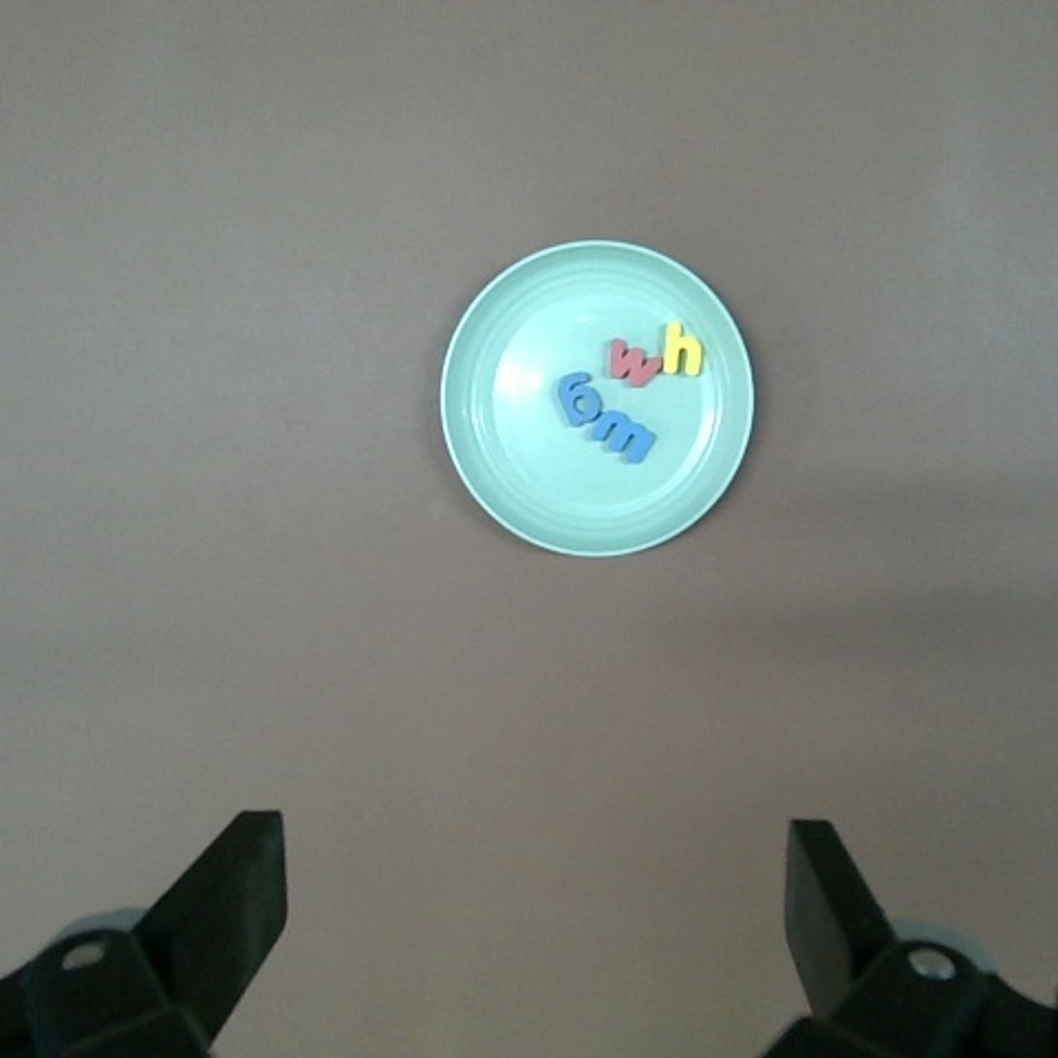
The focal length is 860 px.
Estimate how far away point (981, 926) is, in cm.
62.0
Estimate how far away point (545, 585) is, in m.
0.59
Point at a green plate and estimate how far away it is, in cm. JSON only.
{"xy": [519, 474], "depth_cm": 57.3}
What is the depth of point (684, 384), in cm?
56.4
